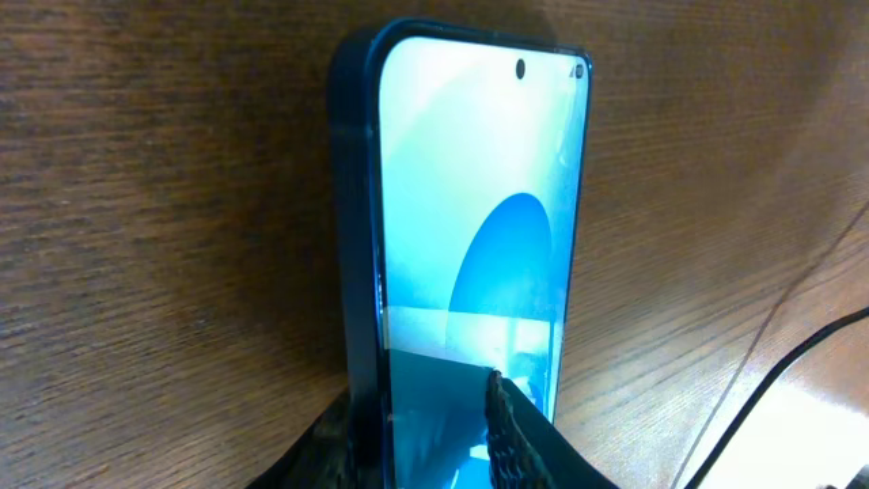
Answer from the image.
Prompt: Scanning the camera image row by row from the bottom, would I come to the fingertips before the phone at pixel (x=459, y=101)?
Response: Yes.

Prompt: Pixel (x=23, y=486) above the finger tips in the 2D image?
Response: No.

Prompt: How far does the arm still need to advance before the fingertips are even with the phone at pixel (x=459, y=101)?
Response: The gripper's remaining advance to be level with the phone at pixel (x=459, y=101) is 0.6 cm.

